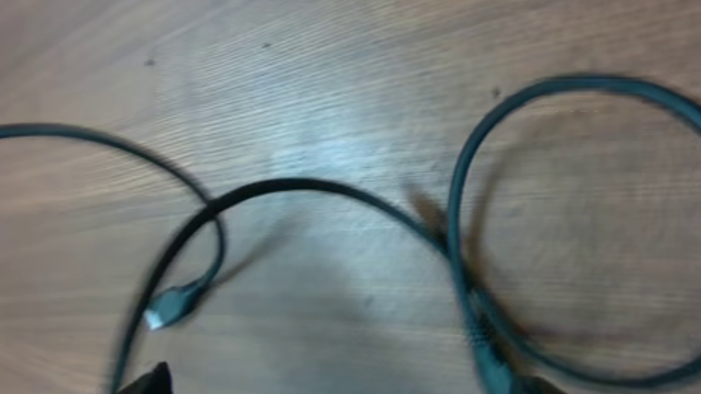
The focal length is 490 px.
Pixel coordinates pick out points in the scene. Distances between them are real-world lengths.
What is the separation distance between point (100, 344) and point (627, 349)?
0.347 m

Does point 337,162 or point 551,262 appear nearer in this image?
point 551,262

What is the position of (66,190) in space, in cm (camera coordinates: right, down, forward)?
(-23.1, -0.5, 39.5)

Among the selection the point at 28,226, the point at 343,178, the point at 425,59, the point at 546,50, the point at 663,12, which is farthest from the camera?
the point at 28,226

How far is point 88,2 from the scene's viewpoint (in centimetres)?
38.7

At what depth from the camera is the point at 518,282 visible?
20.2 centimetres

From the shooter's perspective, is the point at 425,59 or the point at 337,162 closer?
the point at 425,59

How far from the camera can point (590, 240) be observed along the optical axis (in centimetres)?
18.8

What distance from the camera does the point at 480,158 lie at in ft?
0.700

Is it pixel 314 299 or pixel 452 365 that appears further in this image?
pixel 314 299

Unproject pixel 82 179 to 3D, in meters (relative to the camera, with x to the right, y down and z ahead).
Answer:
(-0.210, -0.014, 0.383)

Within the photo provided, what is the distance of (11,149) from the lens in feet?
1.477

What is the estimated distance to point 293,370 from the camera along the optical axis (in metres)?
0.263

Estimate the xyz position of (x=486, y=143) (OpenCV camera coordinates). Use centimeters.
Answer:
(5.8, -2.3, 21.2)

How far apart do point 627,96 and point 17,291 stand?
0.494m

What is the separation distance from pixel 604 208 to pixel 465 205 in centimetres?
5.5

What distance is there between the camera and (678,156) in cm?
17.5

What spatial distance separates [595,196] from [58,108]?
0.407 m

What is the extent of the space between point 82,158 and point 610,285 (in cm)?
37.3

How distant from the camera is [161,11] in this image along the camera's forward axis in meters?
0.337

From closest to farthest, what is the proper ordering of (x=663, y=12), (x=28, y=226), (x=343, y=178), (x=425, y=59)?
(x=663, y=12) < (x=425, y=59) < (x=343, y=178) < (x=28, y=226)

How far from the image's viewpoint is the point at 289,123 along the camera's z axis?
272 millimetres

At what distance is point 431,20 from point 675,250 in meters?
0.138
